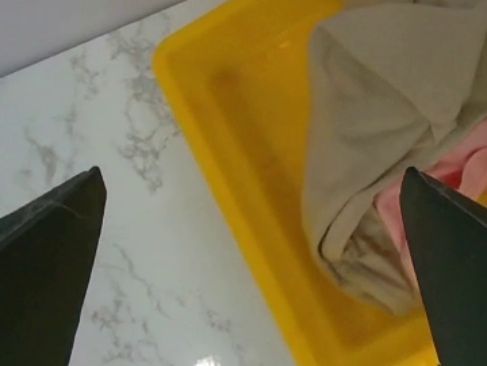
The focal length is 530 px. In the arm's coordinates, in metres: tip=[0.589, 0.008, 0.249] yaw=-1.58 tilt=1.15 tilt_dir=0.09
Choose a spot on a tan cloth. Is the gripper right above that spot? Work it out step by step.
Tan cloth: at (471, 2)
Where the gripper would land: (319, 223)
Offset right in the picture ≈ 0.087 m
Offset up in the picture ≈ 0.103 m
Picture right, in the arm's axes = (cos(yaw), sin(yaw)) = (cos(-1.58), sin(-1.58)) = (-0.009, -1.000)
Picture up, in the arm's axes = (-sin(yaw), cos(yaw)) = (1.000, -0.009)
Move = offset right × picture right + offset up × picture up = 0.087 × (-0.009, -1.000) + 0.103 × (1.000, -0.009) = (0.102, -0.088) m
Goal = tip + move = (0.589, 0.008) + (0.102, -0.088) = (0.691, -0.080) m
Distance to move = √(0.102² + (-0.088)²) = 0.135 m
Lined up (within 0.02 m)? 0.135 ≥ 0.02, so no
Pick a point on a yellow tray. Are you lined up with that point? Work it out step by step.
Yellow tray: at (230, 69)
Where the gripper would land: (319, 223)
Offset right in the picture ≈ -0.067 m
Offset up in the picture ≈ 0.116 m
Picture right, in the arm's axes = (cos(yaw), sin(yaw)) = (cos(-1.58), sin(-1.58)) = (-0.009, -1.000)
Picture up, in the arm's axes = (-sin(yaw), cos(yaw)) = (1.000, -0.009)
Move = offset right × picture right + offset up × picture up = -0.067 × (-0.009, -1.000) + 0.116 × (1.000, -0.009) = (0.117, 0.066) m
Goal = tip + move = (0.589, 0.008) + (0.117, 0.066) = (0.706, 0.074) m
Distance to move = √(0.117² + 0.066²) = 0.134 m
Lined up (within 0.02 m)? 0.134 ≥ 0.02, so no
